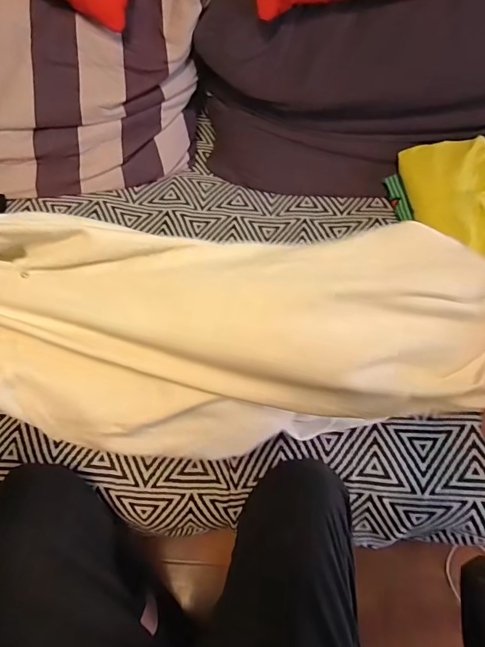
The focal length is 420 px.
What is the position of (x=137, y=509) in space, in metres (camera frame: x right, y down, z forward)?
(-0.164, 0.285, 0.632)

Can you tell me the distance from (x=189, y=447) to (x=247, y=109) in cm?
76.0

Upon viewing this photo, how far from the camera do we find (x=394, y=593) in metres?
0.87

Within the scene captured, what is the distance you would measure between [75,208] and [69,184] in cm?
5.6

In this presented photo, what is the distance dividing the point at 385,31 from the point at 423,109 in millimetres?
167

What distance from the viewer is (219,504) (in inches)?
25.25

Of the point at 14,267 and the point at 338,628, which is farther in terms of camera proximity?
the point at 338,628

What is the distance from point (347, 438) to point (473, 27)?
76.9cm

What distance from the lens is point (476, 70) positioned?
831mm

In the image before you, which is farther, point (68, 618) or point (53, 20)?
point (53, 20)

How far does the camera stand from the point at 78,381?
0.41 metres

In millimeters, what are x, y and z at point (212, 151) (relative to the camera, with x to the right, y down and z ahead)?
(-77, -410, 1002)

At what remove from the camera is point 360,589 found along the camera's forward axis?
36.16 inches

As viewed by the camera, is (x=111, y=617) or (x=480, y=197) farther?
(x=480, y=197)

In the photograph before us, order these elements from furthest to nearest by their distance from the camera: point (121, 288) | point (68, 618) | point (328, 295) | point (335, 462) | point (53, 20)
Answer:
point (53, 20) → point (335, 462) → point (68, 618) → point (121, 288) → point (328, 295)

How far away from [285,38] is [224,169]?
0.28 meters

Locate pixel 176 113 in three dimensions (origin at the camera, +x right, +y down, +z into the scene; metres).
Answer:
(-0.148, -0.459, 0.914)

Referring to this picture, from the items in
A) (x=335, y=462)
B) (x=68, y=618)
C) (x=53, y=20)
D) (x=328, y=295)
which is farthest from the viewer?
(x=53, y=20)

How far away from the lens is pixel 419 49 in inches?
32.09

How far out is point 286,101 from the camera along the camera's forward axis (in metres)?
0.88

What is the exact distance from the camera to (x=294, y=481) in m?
0.57

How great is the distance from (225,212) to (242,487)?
558 millimetres

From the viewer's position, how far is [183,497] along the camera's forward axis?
2.080 feet
